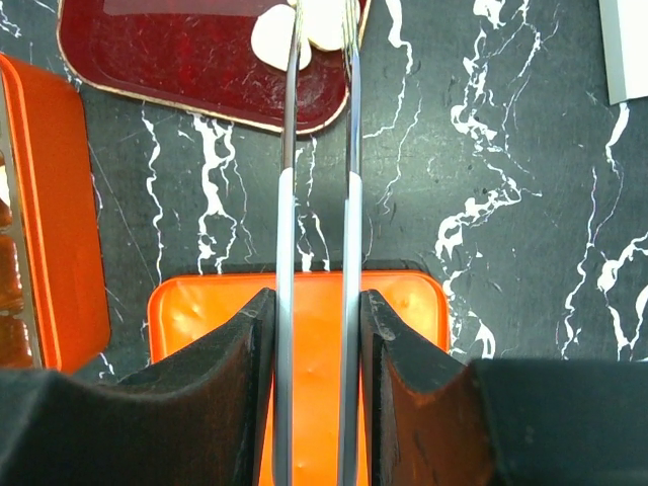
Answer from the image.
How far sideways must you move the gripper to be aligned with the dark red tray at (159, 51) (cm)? 9.9 centimeters left.
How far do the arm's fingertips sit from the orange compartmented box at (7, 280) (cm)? 22.1 centimeters.
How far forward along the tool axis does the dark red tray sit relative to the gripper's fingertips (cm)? 17.7 centimeters.
